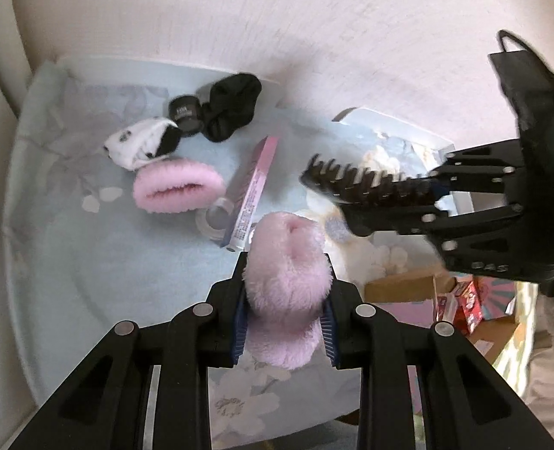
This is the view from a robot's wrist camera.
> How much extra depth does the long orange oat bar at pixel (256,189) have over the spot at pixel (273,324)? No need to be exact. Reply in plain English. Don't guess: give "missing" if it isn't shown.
missing
> So how far away from us is the cardboard box in this picture? No need to be exact. Reply in plain English. Don't guess: give "missing" if it isn't shown.
Its depth is about 0.26 m.
> I want to know how far the pink fluffy clip at pixel (287,275) is from the camera. No need to be exact. Reply in plain English. Don't guess: give "missing" if it isn't shown.
It's roughly 0.10 m from the lens.
> Work out how far the spot at pixel (345,399) is from the camera's viewpoint. No need to be exact. Reply in plain English.
It's 0.27 m away.
> Could you tell me how far apart the spot at pixel (362,338) and the spot at pixel (299,295) really are? No need to be exact. Reply in plain English.
I get 0.03 m.
